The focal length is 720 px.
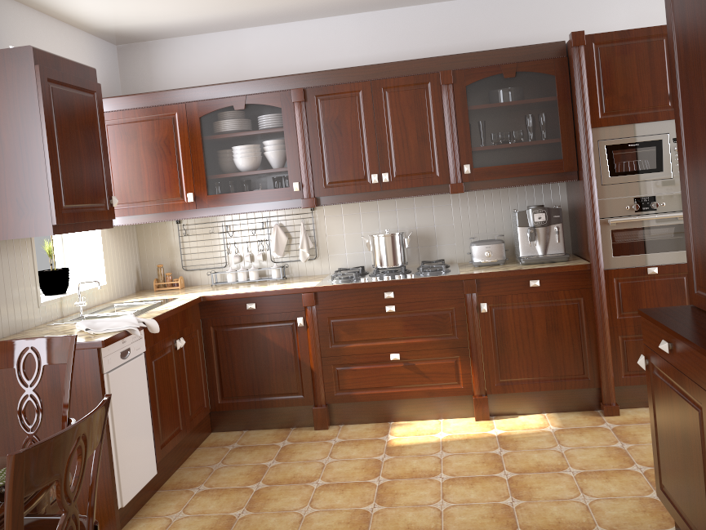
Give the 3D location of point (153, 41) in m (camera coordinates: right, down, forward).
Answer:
(-1.32, -1.47, 4.65)

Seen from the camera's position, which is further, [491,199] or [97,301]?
[491,199]

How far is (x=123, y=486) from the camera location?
308 cm

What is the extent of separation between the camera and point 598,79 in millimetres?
3806

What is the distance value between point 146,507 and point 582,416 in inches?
88.9

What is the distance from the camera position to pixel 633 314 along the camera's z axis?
12.8 ft

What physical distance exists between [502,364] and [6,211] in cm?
261

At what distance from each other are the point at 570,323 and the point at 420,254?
106 cm

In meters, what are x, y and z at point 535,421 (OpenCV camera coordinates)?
(0.98, 0.83, 3.92)

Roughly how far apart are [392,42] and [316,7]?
537 millimetres

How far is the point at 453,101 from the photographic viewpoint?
4003 mm

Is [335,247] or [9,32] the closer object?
[9,32]

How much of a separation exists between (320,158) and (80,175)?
4.68 ft

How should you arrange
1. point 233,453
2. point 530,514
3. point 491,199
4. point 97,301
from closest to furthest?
point 530,514
point 233,453
point 97,301
point 491,199

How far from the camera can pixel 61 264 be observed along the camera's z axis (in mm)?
4291

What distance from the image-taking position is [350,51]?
4.51 meters

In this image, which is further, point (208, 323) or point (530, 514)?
point (208, 323)

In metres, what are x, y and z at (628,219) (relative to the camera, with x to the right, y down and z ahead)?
(1.46, -0.24, 3.84)

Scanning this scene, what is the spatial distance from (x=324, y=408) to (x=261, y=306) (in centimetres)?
67

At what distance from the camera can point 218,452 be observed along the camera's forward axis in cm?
394

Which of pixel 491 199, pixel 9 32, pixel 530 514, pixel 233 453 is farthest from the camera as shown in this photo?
pixel 491 199

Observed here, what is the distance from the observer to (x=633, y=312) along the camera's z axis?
3911mm

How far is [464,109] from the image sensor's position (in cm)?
401
